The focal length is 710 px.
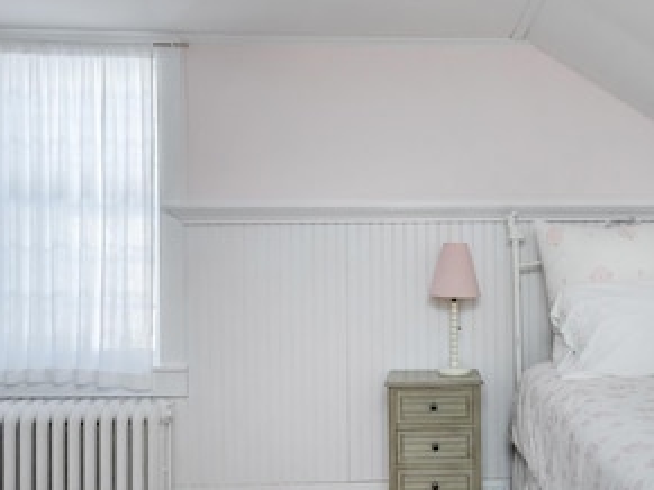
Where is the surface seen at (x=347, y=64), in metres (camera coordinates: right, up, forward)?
(0.10, 0.82, 3.34)

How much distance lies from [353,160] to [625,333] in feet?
4.68

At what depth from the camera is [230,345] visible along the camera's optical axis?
10.7 ft

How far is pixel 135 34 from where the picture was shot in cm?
331

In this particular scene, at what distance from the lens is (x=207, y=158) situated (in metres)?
3.32

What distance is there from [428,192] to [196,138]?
3.56ft

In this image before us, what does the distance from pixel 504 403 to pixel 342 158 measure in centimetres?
136

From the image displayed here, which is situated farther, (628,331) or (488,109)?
(488,109)

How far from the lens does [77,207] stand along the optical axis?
3226mm

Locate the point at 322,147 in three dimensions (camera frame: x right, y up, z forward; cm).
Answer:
(-1, 44, 331)

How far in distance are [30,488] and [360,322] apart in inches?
61.8

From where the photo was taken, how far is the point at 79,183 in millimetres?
3236

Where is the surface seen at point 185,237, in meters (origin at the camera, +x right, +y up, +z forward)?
(-0.64, 0.03, 3.29)

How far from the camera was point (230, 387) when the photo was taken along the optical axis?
10.6ft

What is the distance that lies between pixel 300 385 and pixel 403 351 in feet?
1.65

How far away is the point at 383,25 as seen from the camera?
125 inches

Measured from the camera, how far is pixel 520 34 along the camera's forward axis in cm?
322

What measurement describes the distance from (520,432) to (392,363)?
2.21ft

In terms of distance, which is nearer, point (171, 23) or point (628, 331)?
point (628, 331)

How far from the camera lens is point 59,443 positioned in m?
2.95
